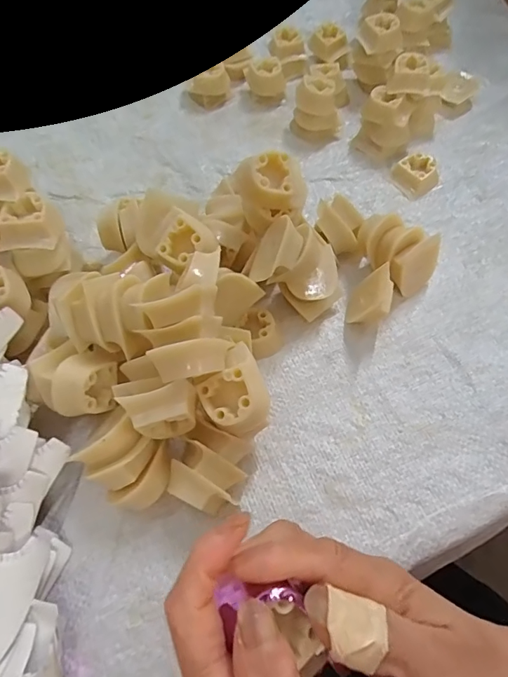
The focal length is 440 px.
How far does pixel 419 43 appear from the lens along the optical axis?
1.555ft

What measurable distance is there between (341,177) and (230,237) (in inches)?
5.88

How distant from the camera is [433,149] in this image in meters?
0.439

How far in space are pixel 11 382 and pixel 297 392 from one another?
0.604 feet

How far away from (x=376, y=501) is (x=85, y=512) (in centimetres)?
18.2

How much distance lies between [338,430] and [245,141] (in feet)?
1.007

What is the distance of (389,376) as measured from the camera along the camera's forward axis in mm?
321

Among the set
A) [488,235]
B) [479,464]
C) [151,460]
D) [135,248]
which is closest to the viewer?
[151,460]

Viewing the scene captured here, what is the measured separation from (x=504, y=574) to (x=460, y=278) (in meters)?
0.825

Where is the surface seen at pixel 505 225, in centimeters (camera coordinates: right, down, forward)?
(21.8, -9.8, 38.1)

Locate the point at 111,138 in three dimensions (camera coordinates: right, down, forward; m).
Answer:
(-0.144, -0.204, 0.447)

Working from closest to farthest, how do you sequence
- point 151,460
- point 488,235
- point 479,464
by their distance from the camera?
point 151,460 < point 479,464 < point 488,235

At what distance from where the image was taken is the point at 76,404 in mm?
261

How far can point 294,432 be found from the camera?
301 mm

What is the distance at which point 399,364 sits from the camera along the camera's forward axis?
12.79 inches

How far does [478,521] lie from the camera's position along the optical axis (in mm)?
271

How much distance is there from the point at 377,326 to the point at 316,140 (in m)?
0.225

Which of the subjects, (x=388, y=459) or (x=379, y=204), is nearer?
(x=388, y=459)

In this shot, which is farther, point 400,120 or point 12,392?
point 400,120

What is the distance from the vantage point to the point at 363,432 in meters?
0.300

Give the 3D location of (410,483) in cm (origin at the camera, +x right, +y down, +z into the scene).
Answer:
(10.1, 9.4, 28.3)

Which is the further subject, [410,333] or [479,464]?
[410,333]

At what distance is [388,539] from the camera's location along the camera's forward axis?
26.7 centimetres
